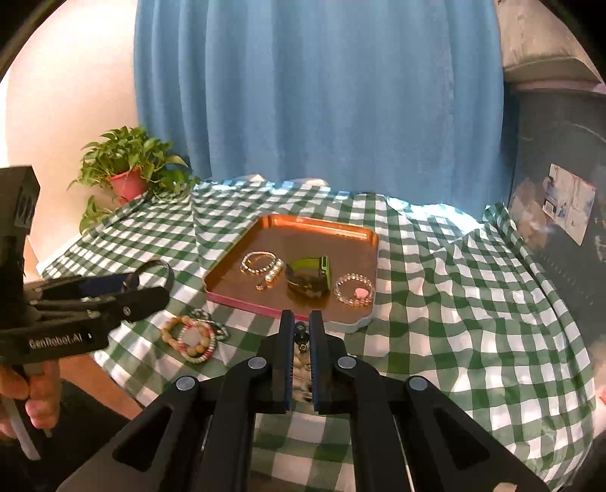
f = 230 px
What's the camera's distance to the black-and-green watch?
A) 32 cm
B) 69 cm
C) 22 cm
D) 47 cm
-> A
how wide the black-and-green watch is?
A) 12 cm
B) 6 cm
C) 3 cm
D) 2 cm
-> B
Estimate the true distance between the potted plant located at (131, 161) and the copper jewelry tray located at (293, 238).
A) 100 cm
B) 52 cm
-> B
